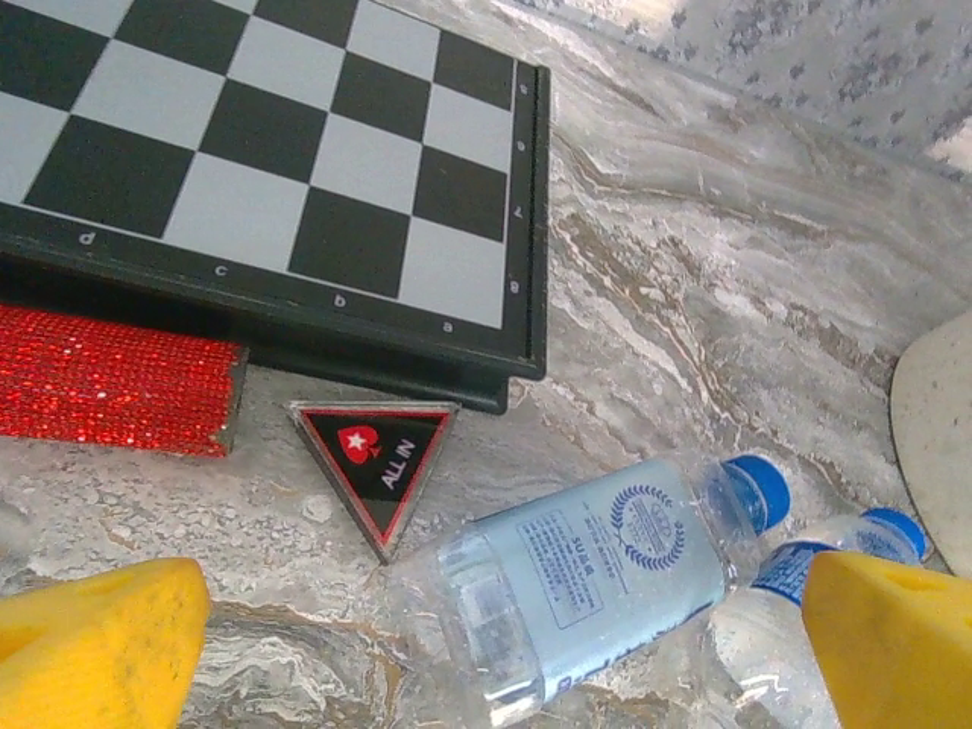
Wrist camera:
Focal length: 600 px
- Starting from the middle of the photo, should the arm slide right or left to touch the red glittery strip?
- Left
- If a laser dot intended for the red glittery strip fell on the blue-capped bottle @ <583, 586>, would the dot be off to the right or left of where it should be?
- Right
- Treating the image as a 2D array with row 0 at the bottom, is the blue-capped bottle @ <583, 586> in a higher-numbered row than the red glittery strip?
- No
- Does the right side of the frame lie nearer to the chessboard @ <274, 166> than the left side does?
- No
